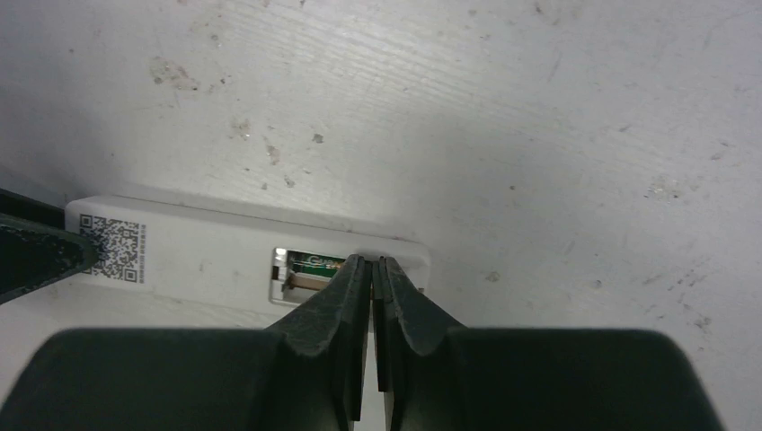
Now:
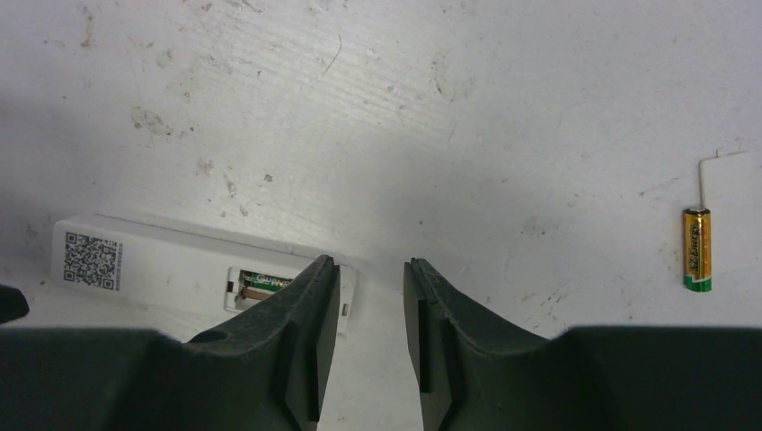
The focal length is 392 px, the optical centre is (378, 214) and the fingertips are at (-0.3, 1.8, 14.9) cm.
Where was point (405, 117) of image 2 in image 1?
[493, 50]
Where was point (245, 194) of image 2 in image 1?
[290, 160]
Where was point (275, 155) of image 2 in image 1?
[325, 109]
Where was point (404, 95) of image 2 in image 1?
[491, 20]
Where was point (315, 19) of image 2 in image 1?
out of view
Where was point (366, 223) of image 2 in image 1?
[441, 191]
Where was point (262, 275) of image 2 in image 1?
[315, 256]
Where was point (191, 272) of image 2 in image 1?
[229, 257]
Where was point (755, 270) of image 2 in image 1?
out of view
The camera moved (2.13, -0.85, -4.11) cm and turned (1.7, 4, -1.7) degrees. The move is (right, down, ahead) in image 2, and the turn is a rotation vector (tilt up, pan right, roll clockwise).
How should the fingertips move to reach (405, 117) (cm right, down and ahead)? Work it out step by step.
Same point in image 1: (493, 50)
Lens distortion: small
Without the rotation = (493, 50) rotated by (-1.7, -4, 1.7) degrees = (467, 69)
Shift in x = 467 − 405 = 62 px
Pixels from centre = 467 − 378 = 89 px
Depth = (focal length × move right − pixels from centre × move ahead) ÷ shift = (392 × 2.13 − 89 × (-4.11)) ÷ 62 = (834.96 − (-365.79)) ÷ 62 = 1200.75 ÷ 62 = 19.4 cm
Right of the camera = (x − centre x) × depth ÷ focal length = (405 − 378) × 19.4 ÷ 392 = 1.3 cm
Down from the camera = (y − centre y) × depth ÷ focal length = (117 − 214) × 19.4 ÷ 392 = -4.8 cm
From the fingertips = (right, down, depth) − fingertips = (1.3, -4.8, 19.4) − (-0.3, 1.8, 14.9) = (1.6, -6.6, 4.5) cm
Between the fingers? no
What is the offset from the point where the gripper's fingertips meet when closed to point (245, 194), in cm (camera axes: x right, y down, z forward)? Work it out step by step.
Same point in image 1: (290, 160)
Lens distortion: small
Without the rotation = (290, 160) rotated by (-1.7, -4, 1.7) degrees = (263, 168)
Shift in y = 168 − 194 = -26 px
Pixels from centre = 168 − 214 = -46 px
Depth = (focal length × move down − pixels from centre × move ahead) ÷ shift = (392 × (-0.85) − (-46) × (-4.11)) ÷ (-26) = (-333.2 − 189.06) ÷ (-26) = -522.26 ÷ (-26) = 20.1 cm
Right of the camera = (x − centre x) × depth ÷ focal length = (245 − 378) × 20.1 ÷ 392 = -6.8 cm
Down from the camera = (y − centre y) × depth ÷ focal length = (194 − 214) × 20.1 ÷ 392 = -1.0 cm
From the fingertips = (right, down, depth) − fingertips = (-6.8, -1.0, 20.1) − (-0.3, 1.8, 14.9) = (-6.5, -2.8, 5.2) cm
Between the fingers? no
